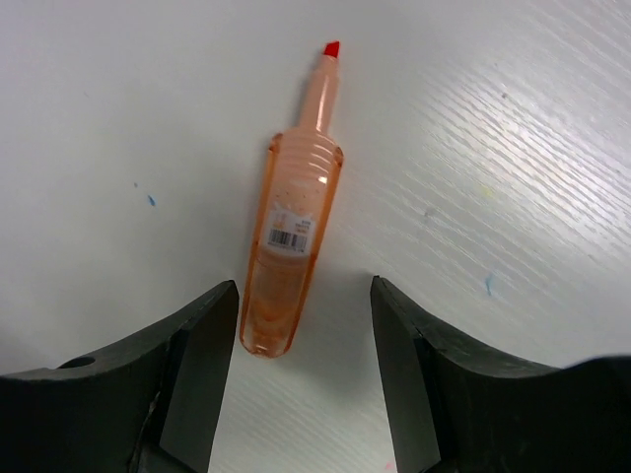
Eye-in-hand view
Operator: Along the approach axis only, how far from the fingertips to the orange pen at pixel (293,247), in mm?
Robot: About 7 mm
